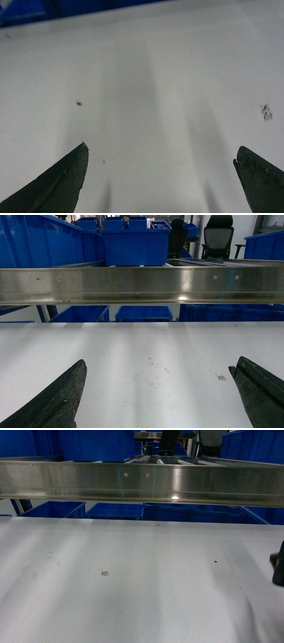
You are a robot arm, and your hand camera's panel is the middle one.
In the tool frame, the tiny square printed marker located at (220,376) is offset from the fingertips by 14.7 cm to the right, 21.2 cm down and 19.1 cm forward.
